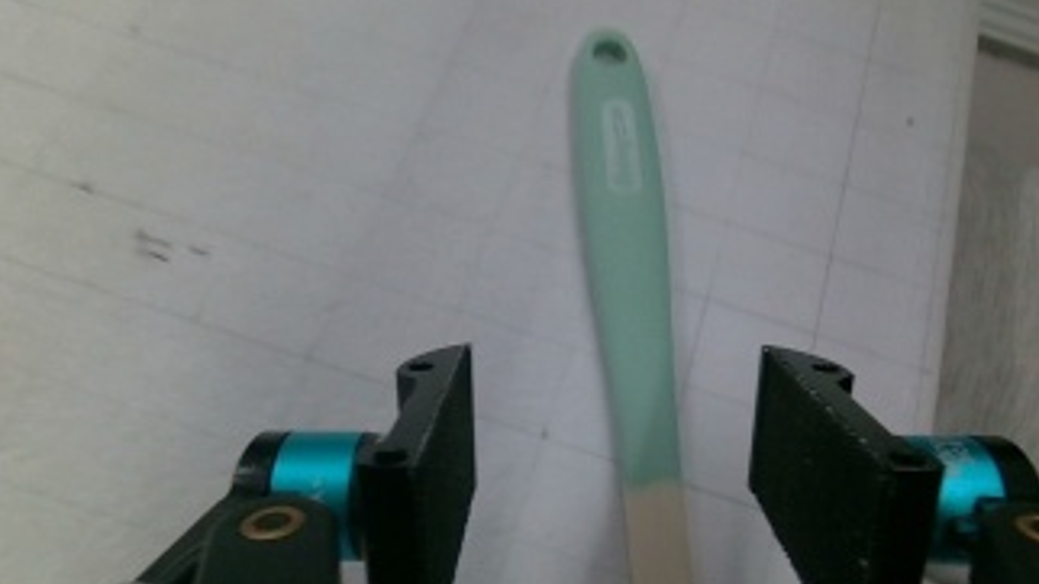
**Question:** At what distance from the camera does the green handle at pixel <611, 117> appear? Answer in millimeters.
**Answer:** 162 millimeters

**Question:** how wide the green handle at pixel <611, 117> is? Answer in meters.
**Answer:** 0.017 meters

